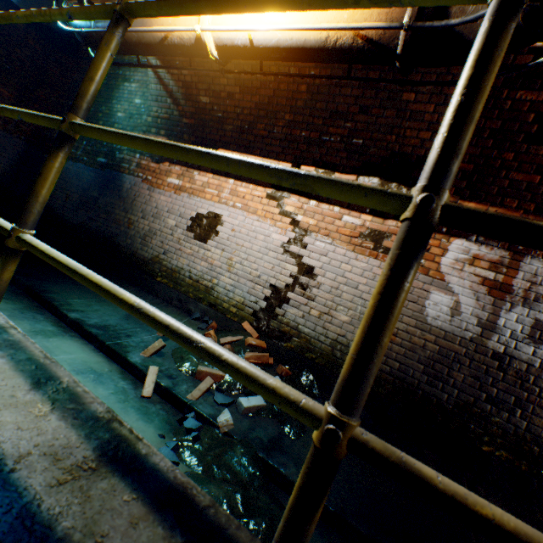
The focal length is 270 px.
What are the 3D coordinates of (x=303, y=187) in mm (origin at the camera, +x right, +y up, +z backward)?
(74, 196, -630)

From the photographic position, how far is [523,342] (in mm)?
2896

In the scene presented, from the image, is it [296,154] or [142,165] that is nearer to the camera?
[296,154]

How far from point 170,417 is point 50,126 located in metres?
2.31

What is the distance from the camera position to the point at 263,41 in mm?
2658

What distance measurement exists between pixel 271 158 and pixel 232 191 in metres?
0.84

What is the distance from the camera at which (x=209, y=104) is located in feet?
15.3

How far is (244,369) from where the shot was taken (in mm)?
588

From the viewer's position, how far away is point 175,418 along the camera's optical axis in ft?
8.00

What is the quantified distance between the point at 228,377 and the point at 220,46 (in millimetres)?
3613

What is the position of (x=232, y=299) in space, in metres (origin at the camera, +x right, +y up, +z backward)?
(-0.62, -0.44, -4.25)

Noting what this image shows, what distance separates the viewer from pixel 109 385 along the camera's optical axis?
8.25 feet

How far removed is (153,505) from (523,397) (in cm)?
377

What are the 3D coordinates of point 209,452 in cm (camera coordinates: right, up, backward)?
(-49, -143, -214)

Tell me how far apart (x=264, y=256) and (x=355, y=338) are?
3677 mm

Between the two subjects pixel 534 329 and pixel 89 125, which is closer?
pixel 89 125

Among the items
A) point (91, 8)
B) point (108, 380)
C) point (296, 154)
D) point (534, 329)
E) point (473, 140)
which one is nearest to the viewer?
point (91, 8)

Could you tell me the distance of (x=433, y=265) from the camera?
332 centimetres

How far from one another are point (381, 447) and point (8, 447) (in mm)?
671

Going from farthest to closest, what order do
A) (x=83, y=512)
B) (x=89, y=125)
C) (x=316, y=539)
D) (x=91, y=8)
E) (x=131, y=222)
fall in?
(x=131, y=222) → (x=316, y=539) → (x=91, y=8) → (x=89, y=125) → (x=83, y=512)

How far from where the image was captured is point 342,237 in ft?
12.4

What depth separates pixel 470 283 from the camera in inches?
124
